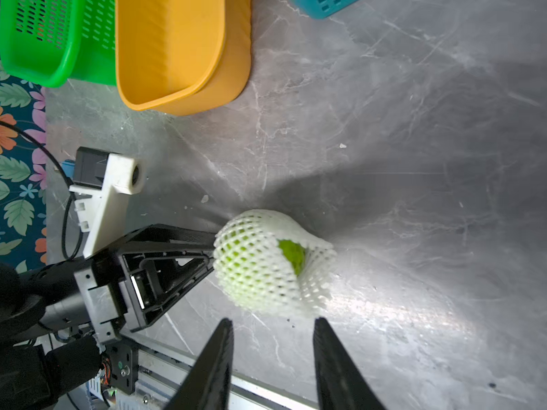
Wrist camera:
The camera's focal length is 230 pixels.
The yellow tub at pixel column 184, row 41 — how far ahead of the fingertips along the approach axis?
Around 301 millimeters forward.
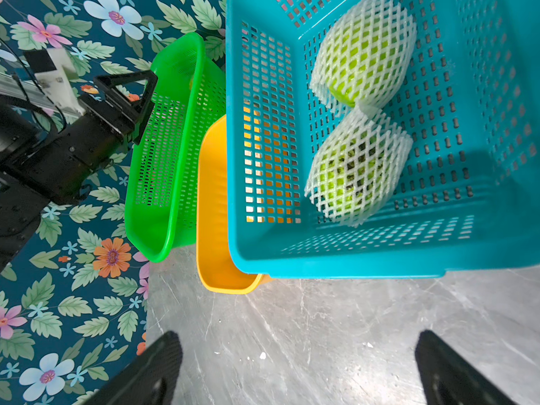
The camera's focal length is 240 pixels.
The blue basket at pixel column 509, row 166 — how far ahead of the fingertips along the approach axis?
Around 96 millimeters forward.
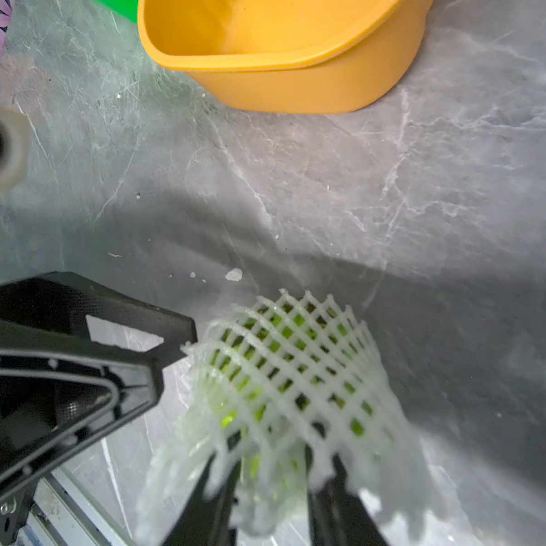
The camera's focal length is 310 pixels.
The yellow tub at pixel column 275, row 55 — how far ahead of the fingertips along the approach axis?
Around 93 millimeters forward.
